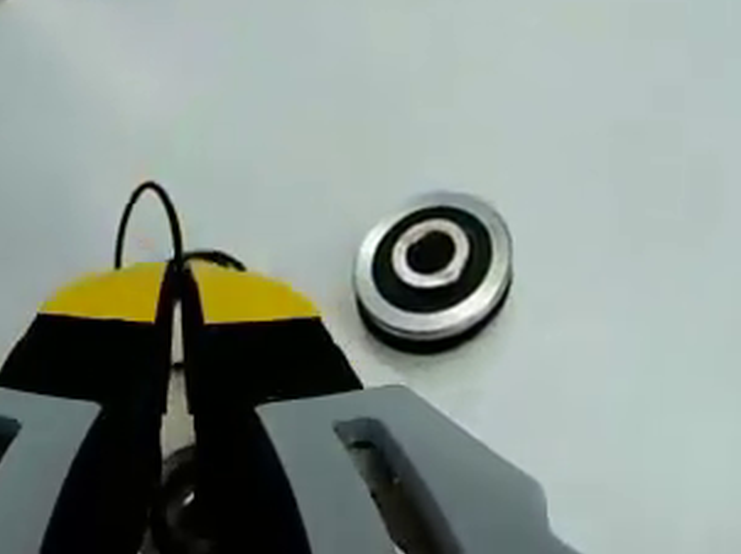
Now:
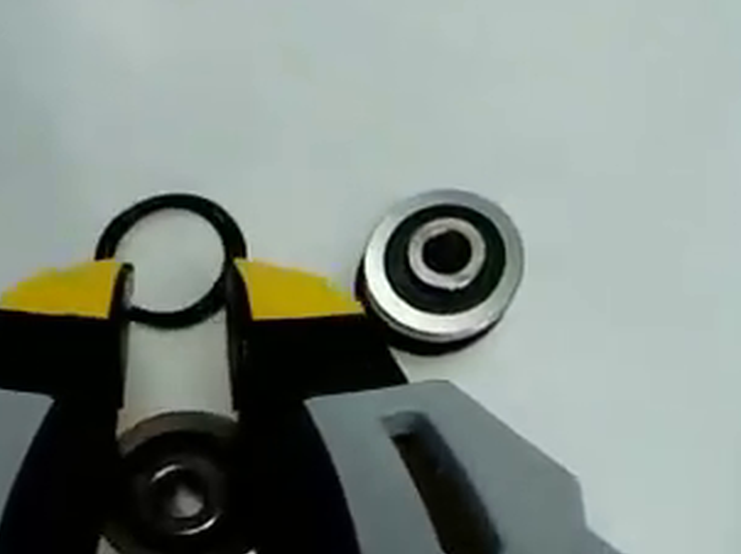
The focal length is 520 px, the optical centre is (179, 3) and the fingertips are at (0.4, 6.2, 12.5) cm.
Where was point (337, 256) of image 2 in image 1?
[331, 271]
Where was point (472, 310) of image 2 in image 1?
[460, 306]
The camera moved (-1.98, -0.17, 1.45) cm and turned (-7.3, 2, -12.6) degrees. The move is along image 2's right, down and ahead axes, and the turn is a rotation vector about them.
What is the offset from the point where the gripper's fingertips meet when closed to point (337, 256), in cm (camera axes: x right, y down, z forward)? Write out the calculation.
Same point in image 1: (331, 271)
Lens distortion: significant, but it mostly cancels in the depth
Corrected for the turn = (331, 271) rotated by (7.3, -2, 12.6) degrees = (253, 213)
Parallax in x = 253 − 337 = -84 px
Pixels from centre = 253 − 179 = 74 px
Depth = (focal length × move right − pixels from centre × move ahead) / parallax = (520 × (-1.98) − 74 × 1.45) / (-84) = (-1029.6 − 107.3) / (-84) = -1136.9 / (-84) = 13.5 cm
Right of the camera ≈ 4.7 cm
Down from the camera ≈ 7.4 cm
Offset = (right, down, depth) − fingertips = (4.7, 7.4, 13.5) − (0.4, 6.2, 12.5) = (4.3, 1.2, 1.0) cm
Would closing now pinch that exact spot? maybe
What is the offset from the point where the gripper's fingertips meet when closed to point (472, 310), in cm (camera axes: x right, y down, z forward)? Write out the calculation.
Same point in image 1: (460, 306)
Lens distortion: too large to triangulate
Depth by eye ≈ 9.1 cm
Right of the camera ≈ 6.8 cm
Down from the camera ≈ 7.1 cm
Offset = (right, down, depth) − fingertips = (6.8, 7.1, 9.1) − (0.4, 6.2, 12.5) = (6.4, 0.9, -3.4) cm
Would closing now pinch that exact spot? no
